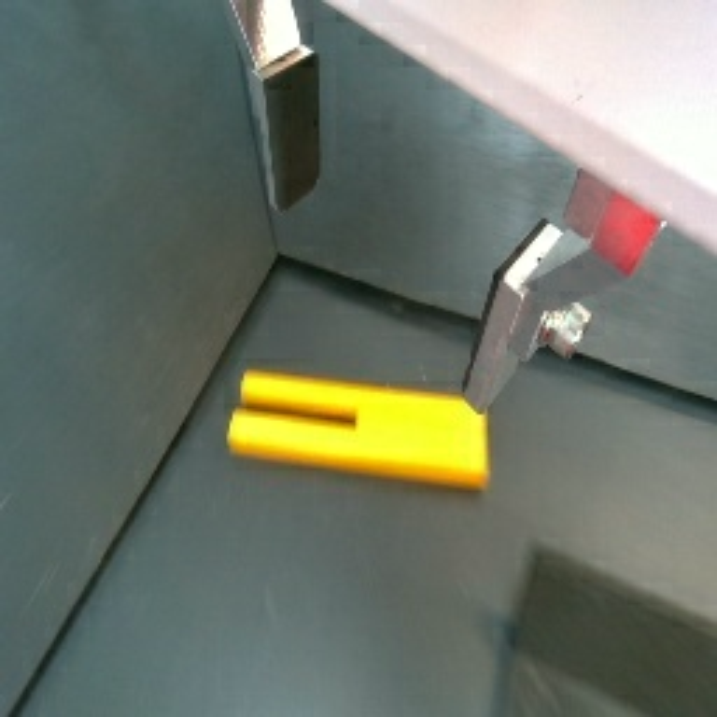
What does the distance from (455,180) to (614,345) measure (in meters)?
0.131

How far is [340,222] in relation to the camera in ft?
1.071

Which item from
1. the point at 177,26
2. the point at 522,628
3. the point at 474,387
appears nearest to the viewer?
the point at 474,387

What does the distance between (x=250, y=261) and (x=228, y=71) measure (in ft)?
0.364

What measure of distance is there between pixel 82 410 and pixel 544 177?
0.296 metres

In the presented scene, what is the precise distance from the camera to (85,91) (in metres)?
0.257

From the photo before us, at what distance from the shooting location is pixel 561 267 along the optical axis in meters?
0.101

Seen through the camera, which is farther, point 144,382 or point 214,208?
point 214,208

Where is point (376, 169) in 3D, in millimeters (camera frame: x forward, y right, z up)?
(316, 19, 104)

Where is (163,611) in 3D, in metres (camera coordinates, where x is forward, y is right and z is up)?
(0.226, -0.097, -0.098)

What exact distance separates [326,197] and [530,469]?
20.0 cm

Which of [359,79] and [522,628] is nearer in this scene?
[522,628]

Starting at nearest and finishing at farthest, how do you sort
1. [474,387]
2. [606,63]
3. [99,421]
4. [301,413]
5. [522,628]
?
[606,63] < [474,387] < [522,628] < [99,421] < [301,413]

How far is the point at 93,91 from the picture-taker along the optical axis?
0.854ft

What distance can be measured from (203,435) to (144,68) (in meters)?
0.184

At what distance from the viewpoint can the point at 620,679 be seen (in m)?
0.191

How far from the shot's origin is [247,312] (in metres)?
0.325

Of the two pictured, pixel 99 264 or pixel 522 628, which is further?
pixel 99 264

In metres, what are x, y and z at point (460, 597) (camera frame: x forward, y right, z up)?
(0.223, 0.057, -0.091)

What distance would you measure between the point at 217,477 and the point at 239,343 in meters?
0.079

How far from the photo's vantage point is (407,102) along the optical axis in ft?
1.005

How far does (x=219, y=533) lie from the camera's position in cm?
24.5

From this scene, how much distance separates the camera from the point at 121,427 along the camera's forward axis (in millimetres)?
249
